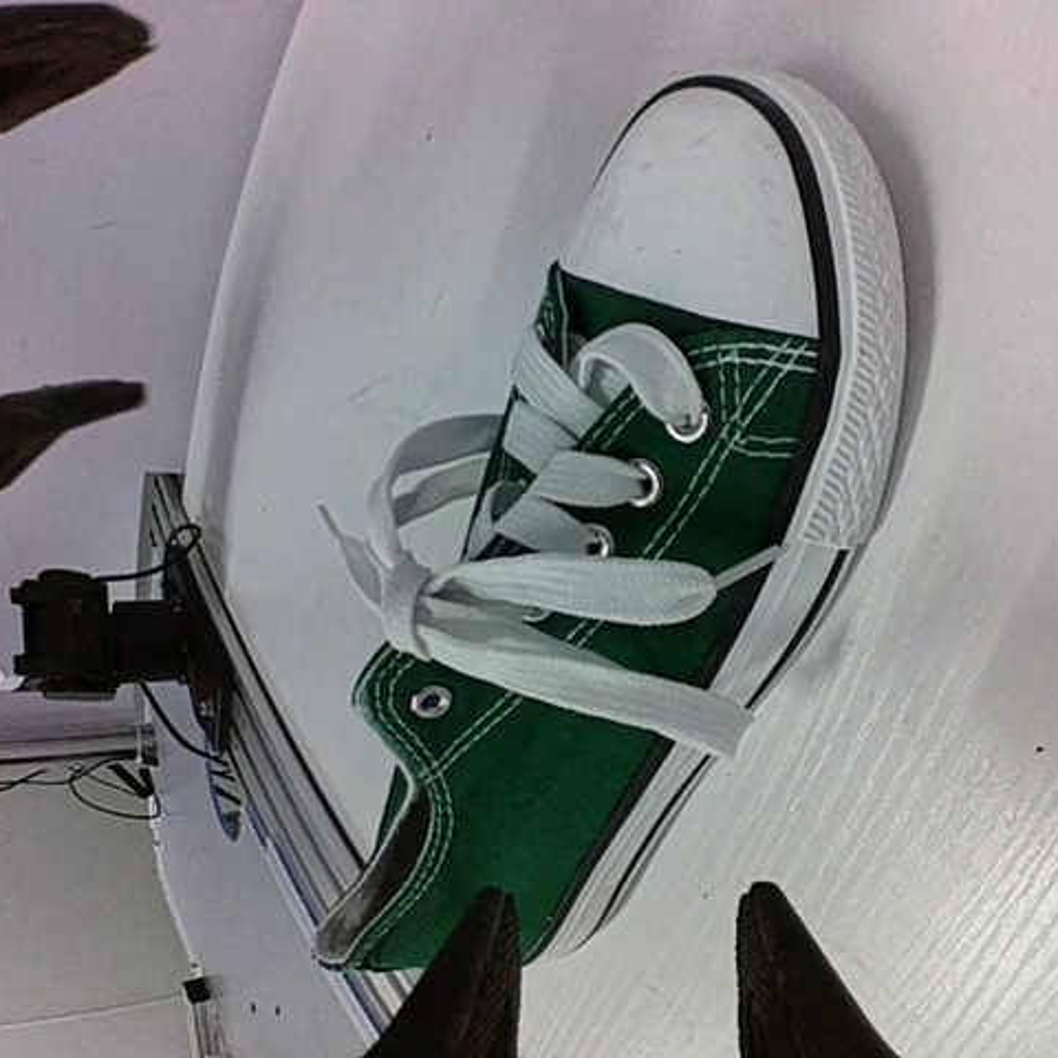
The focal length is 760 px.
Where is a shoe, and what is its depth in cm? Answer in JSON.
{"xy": [673, 483], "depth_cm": 14.9}
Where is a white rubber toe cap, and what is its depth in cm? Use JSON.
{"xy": [693, 221], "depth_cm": 13.8}
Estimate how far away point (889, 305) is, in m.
0.13
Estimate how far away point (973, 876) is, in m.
0.14
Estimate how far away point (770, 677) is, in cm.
16.2
